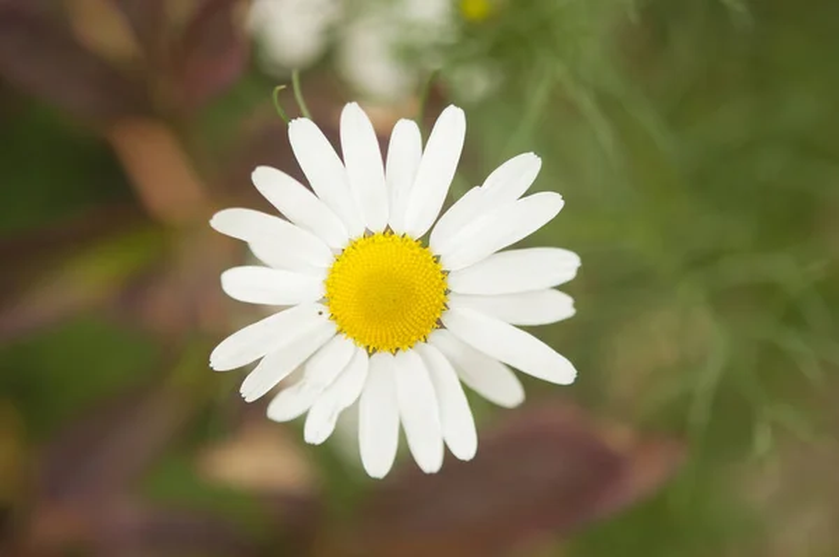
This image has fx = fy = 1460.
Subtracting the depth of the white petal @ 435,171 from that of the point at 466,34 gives six centimetres.
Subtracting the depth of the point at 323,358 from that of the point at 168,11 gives five centimetres.
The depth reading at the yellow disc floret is sixteen centimetres.
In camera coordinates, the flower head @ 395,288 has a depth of sixteen centimetres.
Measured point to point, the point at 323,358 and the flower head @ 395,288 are one centimetre apart.
